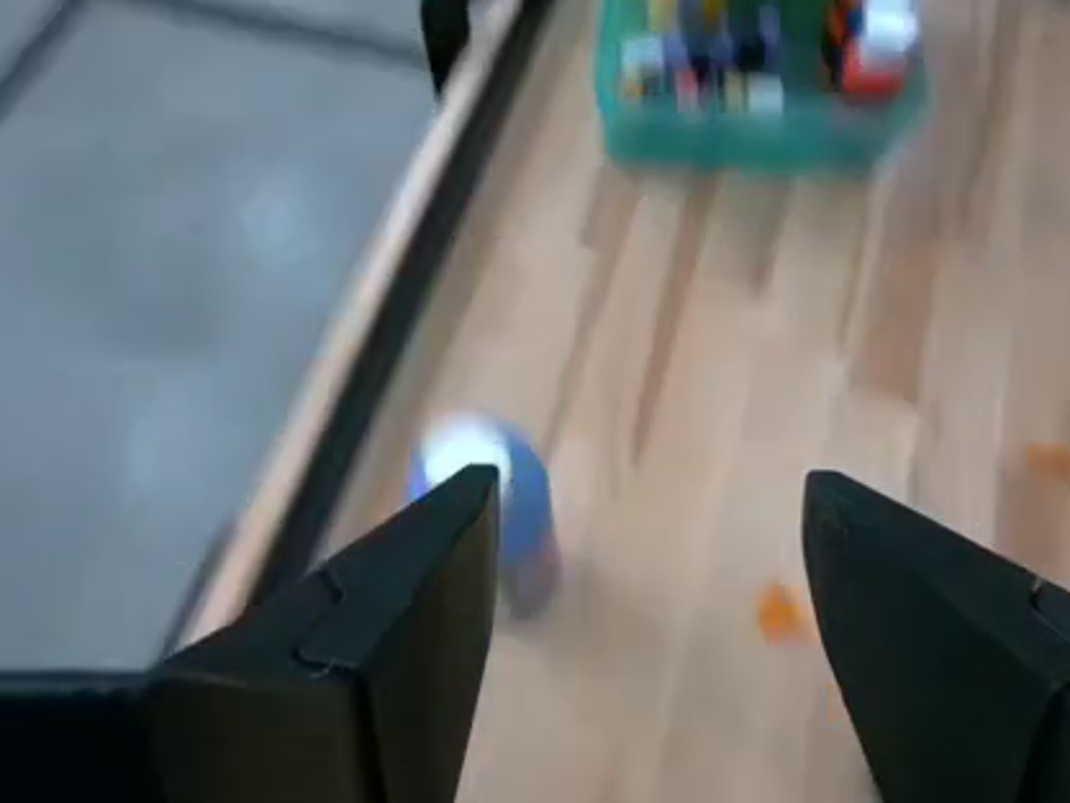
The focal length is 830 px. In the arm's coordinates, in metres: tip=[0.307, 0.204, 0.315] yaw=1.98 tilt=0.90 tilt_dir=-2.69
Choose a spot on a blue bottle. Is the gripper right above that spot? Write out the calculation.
Blue bottle: at (522, 506)
Where the gripper would land: (642, 772)
Offset right in the image ≈ -0.039 m
Offset up in the image ≈ 0.067 m
Image right, in the arm's axes = (cos(yaw), sin(yaw)) = (cos(1.98), sin(1.98)) = (-0.398, 0.917)
Image up, in the arm's axes = (-sin(yaw), cos(yaw)) = (-0.917, -0.398)
Move = offset right * image right + offset up * image up = -0.039 * (-0.398, 0.917) + 0.067 * (-0.917, -0.398) = (-0.046, -0.062) m
New position = tip + move = (0.307, 0.204) + (-0.046, -0.062) = (0.261, 0.142) m
Distance to move = sqrt((-0.046)^2 + (-0.062)^2) = 0.077 m
Lined up (within 0.02 m)? 0.077 >= 0.02, so no
